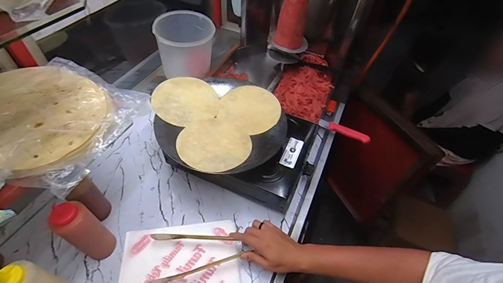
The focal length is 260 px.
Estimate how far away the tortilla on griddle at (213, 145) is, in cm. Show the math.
Endpoints: (175, 145), (252, 145)
Real size: about 19.0 cm
Size in the image = 252 - 175 = 77 px
Depth = focal length * real size / size in the image = 260 * 19.0 / 77 = 64.2 cm
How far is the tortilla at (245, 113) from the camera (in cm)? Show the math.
Endpoints: (216, 114), (281, 114)
Real size: about 18.1 cm
Size in the image = 281 - 216 = 65 px
Depth = focal length * real size / size in the image = 260 * 18.1 / 65 = 72.4 cm
